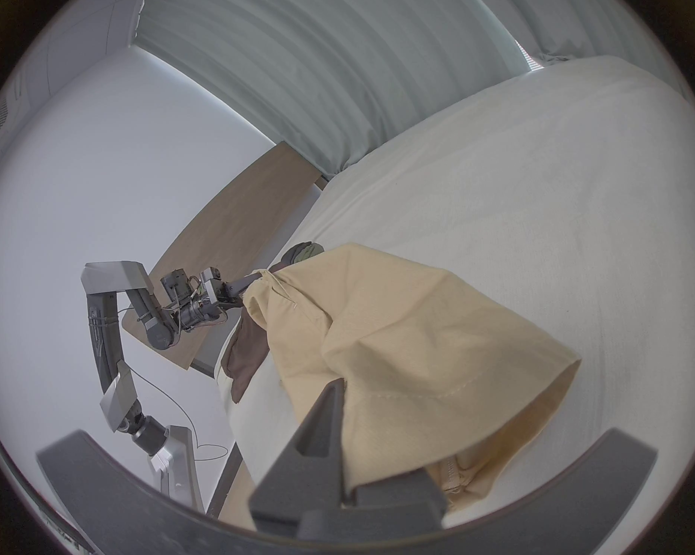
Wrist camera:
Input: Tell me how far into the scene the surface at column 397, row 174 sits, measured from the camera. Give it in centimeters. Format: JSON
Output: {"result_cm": 54.0}
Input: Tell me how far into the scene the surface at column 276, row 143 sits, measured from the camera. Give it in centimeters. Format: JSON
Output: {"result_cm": 121.8}
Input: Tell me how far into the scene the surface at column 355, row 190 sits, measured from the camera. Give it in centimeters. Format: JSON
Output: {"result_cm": 73.1}
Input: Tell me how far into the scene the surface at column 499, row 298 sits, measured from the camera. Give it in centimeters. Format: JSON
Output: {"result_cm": 15.9}
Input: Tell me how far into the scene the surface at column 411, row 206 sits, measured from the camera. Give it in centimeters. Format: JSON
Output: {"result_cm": 37.4}
